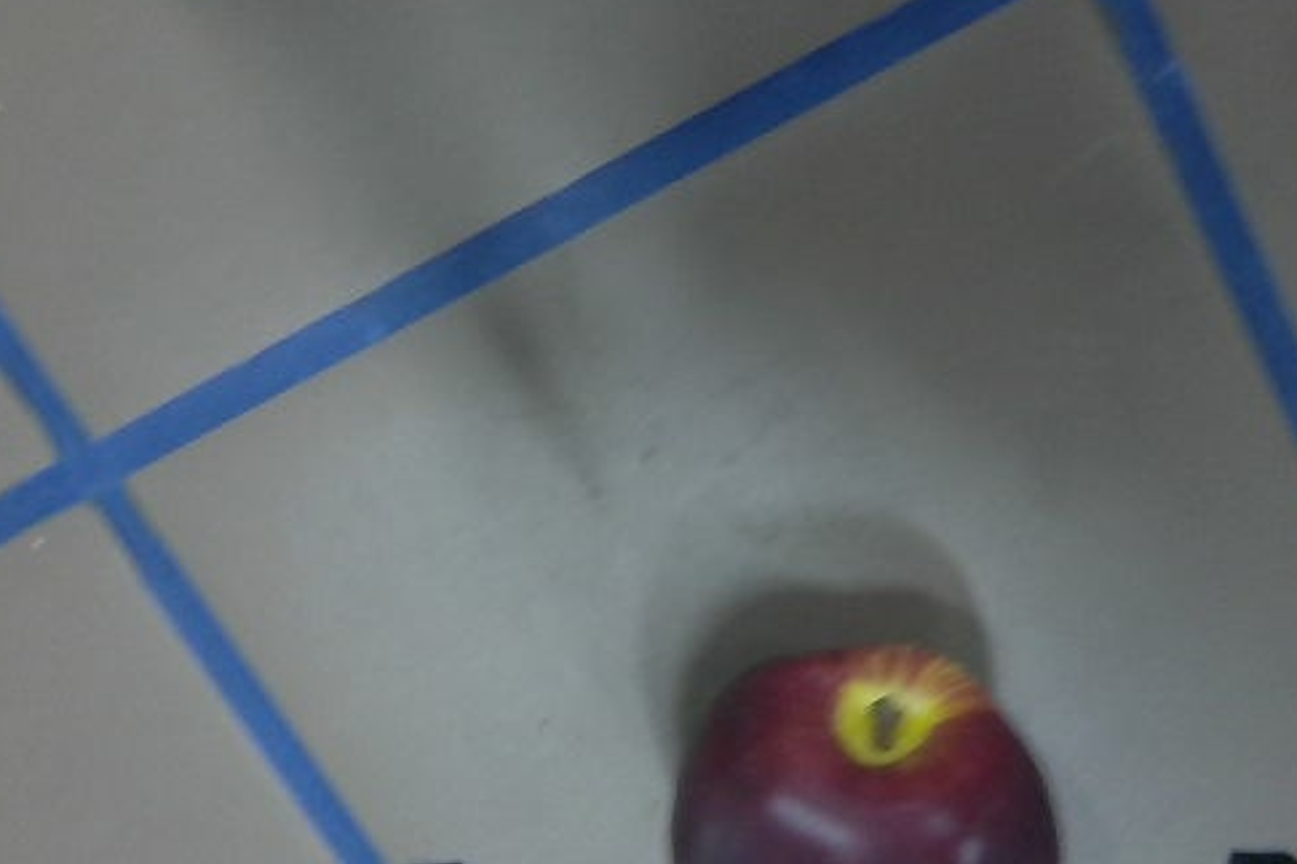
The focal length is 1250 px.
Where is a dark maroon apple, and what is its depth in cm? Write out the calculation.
Position in the image: (862, 835)
Opposite edges: (675, 862), (1057, 862)
Size in pixels = 1057 - 675 = 382 px
Physical size ≈ 7.7 cm
Depth = focal length × physical size / size in pixels = 1250 × 7.7 / 382 = 25.2 cm
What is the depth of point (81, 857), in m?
0.29
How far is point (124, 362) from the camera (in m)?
0.26
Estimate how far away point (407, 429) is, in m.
0.27
